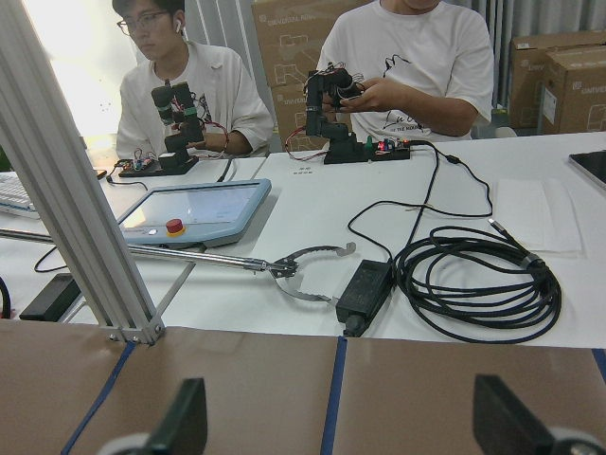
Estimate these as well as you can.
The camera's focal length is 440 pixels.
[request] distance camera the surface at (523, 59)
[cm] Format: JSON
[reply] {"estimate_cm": 256.8}
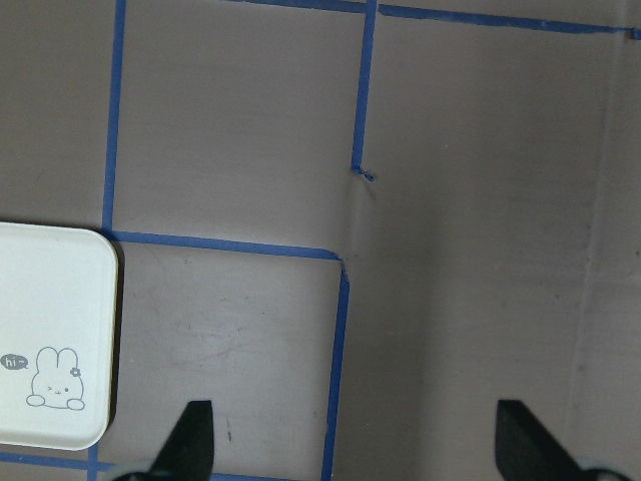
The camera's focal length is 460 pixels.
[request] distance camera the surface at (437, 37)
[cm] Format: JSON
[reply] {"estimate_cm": 45.0}
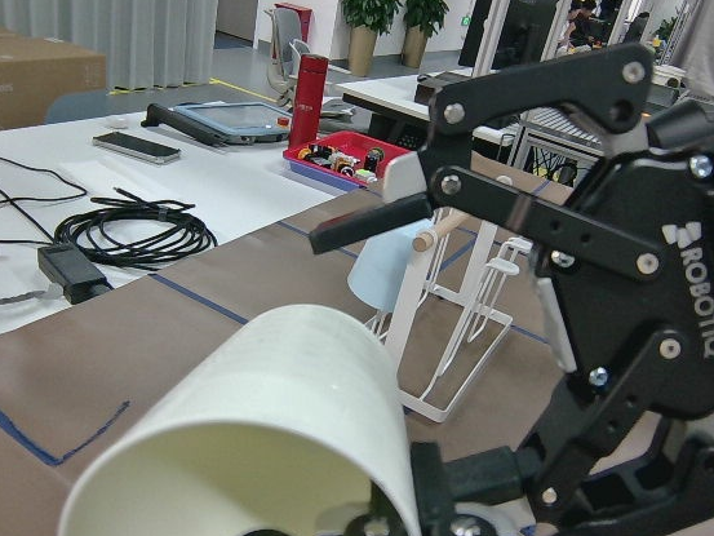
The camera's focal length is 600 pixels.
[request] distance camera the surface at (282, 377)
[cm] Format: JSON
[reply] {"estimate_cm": 13.6}
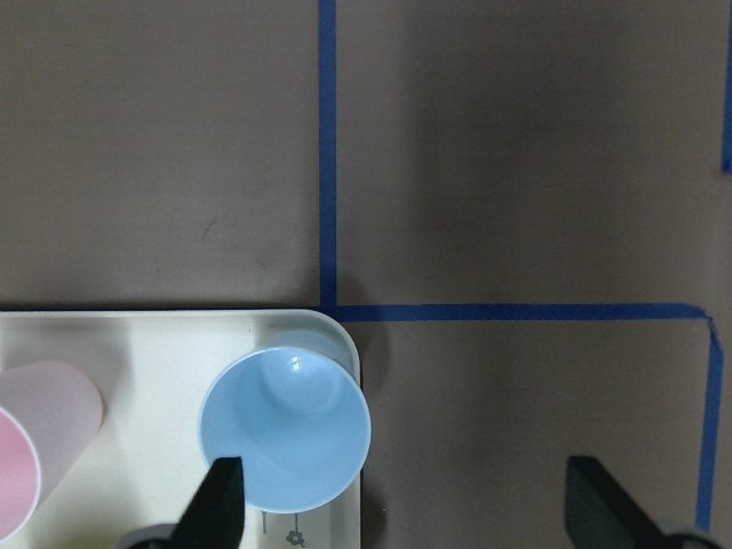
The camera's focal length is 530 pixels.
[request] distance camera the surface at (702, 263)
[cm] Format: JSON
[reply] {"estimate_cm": 32.2}
